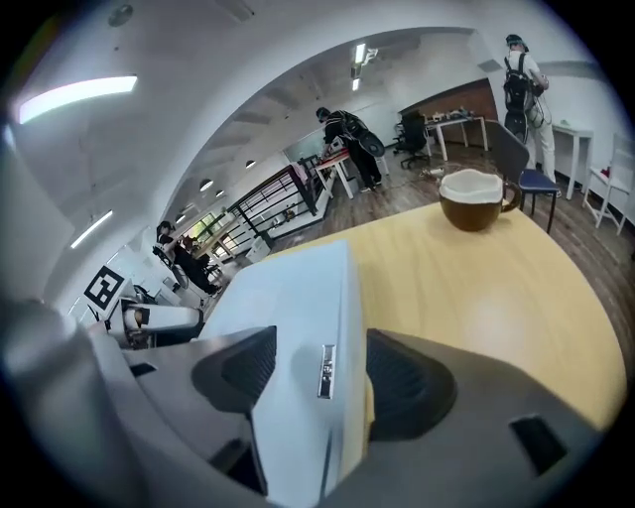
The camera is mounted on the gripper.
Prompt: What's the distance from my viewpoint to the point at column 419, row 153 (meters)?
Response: Roughly 2.766 m from the viewpoint.

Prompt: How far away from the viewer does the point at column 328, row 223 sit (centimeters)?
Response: Around 222.9 cm.

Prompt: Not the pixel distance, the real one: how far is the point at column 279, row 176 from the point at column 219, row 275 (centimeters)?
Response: About 262.2 cm, straight-line.

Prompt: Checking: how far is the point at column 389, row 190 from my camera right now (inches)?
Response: Its depth is about 84.7 in.

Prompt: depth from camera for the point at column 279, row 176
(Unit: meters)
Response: Depth: 2.142 m.

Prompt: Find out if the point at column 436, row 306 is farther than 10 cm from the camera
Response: Yep

